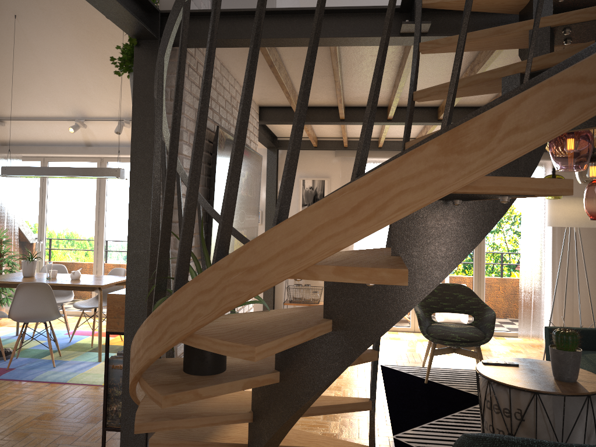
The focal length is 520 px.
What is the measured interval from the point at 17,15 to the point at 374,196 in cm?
587

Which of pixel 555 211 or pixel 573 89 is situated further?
pixel 555 211

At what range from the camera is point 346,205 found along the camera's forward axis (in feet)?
4.14

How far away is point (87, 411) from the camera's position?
378 cm

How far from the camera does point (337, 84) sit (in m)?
3.54

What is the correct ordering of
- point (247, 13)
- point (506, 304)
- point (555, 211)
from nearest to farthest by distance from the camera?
1. point (247, 13)
2. point (555, 211)
3. point (506, 304)

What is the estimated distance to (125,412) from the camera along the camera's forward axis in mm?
2588

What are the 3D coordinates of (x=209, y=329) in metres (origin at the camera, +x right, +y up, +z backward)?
(-0.27, -0.39, -1.57)

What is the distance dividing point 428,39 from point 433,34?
0.05m

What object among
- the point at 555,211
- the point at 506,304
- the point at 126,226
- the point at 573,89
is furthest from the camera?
the point at 126,226

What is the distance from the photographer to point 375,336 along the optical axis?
5.61 feet

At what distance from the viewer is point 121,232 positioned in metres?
7.28

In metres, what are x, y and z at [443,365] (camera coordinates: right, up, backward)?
(1.47, -1.66, -5.23)

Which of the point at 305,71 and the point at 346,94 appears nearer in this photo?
the point at 305,71

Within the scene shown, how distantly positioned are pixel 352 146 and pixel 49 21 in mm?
3779

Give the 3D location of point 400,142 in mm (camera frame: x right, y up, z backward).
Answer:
(1301, 750, -6529)

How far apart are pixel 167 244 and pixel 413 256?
2.79 ft

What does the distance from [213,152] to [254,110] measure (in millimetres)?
1566

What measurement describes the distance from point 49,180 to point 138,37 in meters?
5.58

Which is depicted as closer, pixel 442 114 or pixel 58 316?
pixel 442 114

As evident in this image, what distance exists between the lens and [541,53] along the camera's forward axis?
1973 millimetres

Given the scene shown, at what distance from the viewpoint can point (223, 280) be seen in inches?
55.4

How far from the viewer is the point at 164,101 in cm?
214
